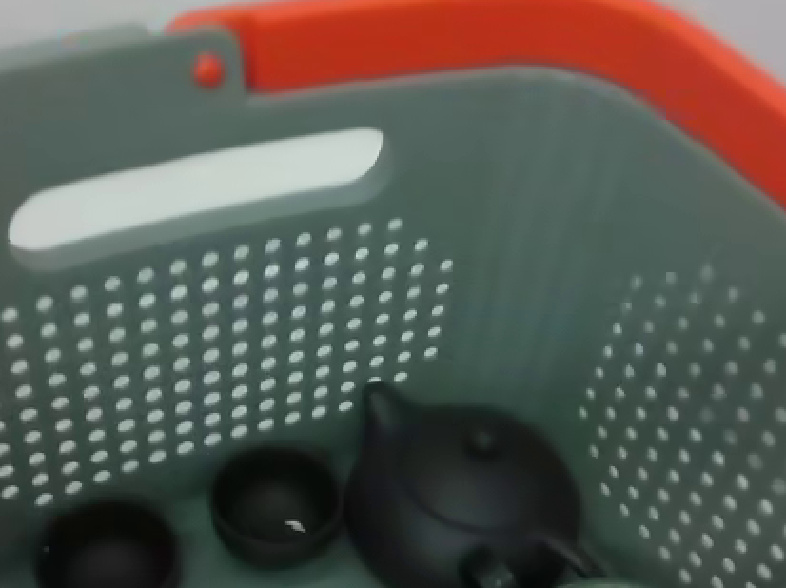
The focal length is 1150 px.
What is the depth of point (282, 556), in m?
0.38
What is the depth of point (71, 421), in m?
0.36
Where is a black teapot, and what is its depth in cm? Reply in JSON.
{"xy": [465, 503], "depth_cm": 36.9}
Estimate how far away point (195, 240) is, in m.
0.33
